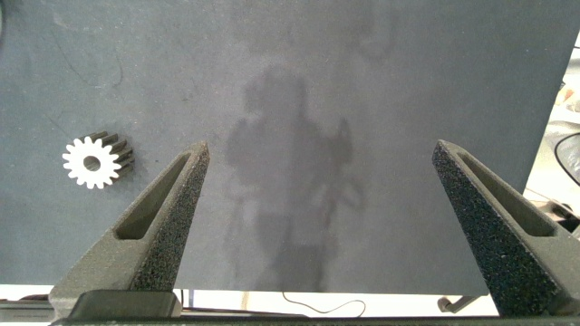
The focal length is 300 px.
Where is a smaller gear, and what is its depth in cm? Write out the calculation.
Pixel: (100, 158)
Opposite edges: (90, 134), (105, 183)
Span in the image = sqrt((105 - 90)^2 + (183 - 134)^2) = 51 px
Real span ≈ 4.7 cm
Distance = focal length * real span / span in the image = 300 * 4.7 / 51 = 27.6 cm
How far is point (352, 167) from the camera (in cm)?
32.7
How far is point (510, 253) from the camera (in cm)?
7.9
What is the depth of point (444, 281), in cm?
38.2
